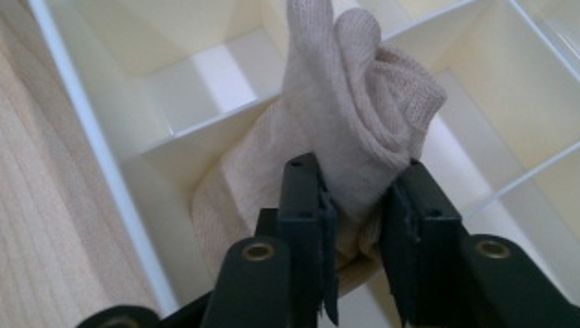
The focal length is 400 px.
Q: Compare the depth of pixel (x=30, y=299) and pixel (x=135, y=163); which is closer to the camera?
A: Pixel (x=135, y=163).
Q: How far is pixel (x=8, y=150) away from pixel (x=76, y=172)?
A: Approx. 2.9 cm.
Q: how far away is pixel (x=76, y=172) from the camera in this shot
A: Approx. 15.9 cm.
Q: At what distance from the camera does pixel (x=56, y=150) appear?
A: Approx. 16.2 cm.
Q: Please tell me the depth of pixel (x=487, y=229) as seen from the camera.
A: Approx. 15.0 cm.
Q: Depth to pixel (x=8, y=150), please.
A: Approx. 16.2 cm.
